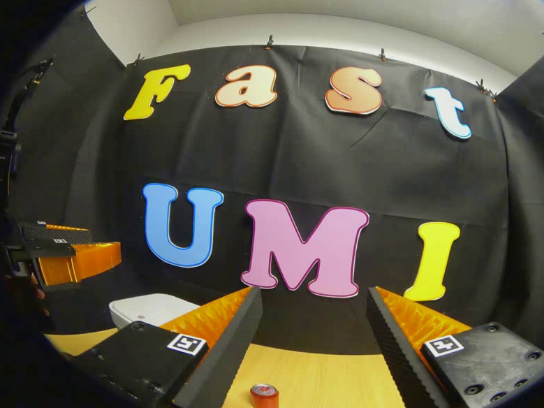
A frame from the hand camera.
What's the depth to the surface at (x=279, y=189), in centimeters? 64
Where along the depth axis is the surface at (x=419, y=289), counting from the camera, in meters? 0.52
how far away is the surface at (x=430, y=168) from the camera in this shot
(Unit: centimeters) 56
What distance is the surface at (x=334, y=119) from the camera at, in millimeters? 656
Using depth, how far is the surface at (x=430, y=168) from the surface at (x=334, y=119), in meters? 0.36
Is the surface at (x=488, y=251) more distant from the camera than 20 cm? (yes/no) yes
